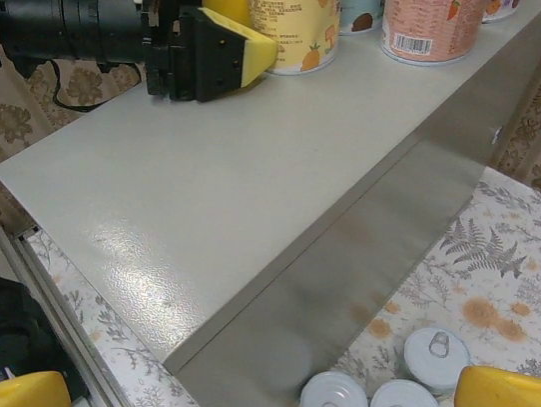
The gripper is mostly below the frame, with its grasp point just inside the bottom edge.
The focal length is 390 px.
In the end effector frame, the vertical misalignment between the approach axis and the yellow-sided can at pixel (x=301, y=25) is 0.094 meters up.
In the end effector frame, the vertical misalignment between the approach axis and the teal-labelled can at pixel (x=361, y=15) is 0.106 meters up.
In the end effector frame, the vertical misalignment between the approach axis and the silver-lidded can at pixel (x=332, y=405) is 0.278 meters down.
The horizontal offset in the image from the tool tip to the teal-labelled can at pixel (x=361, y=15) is 0.091 meters to the right.
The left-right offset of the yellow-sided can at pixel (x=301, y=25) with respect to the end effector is 0.034 meters to the right.
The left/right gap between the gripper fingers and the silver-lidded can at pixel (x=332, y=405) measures 0.085 meters to the right.
